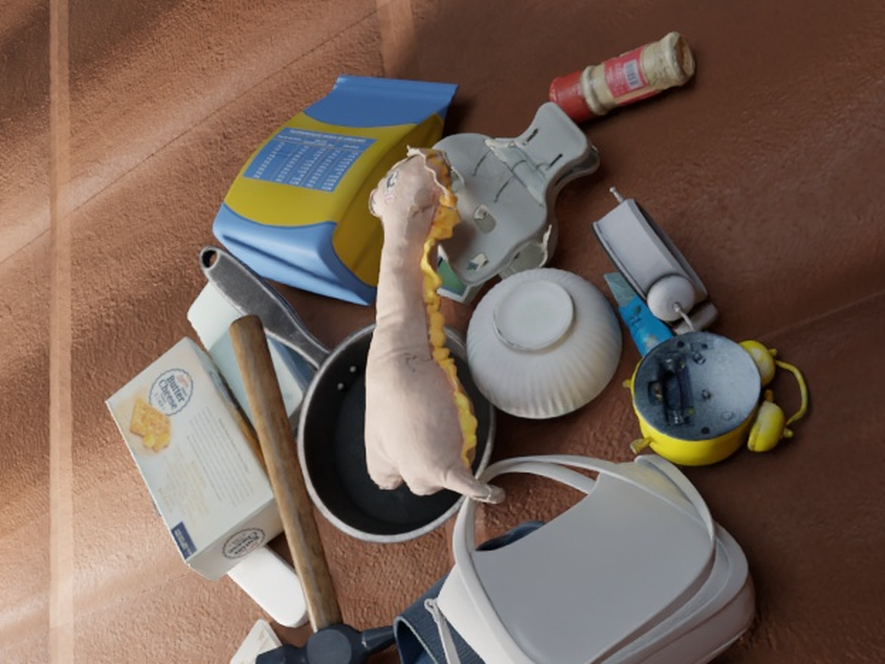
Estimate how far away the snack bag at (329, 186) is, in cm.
117.4
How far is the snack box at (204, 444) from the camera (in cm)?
119.5
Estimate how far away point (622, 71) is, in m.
0.999
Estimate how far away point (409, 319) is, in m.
0.946
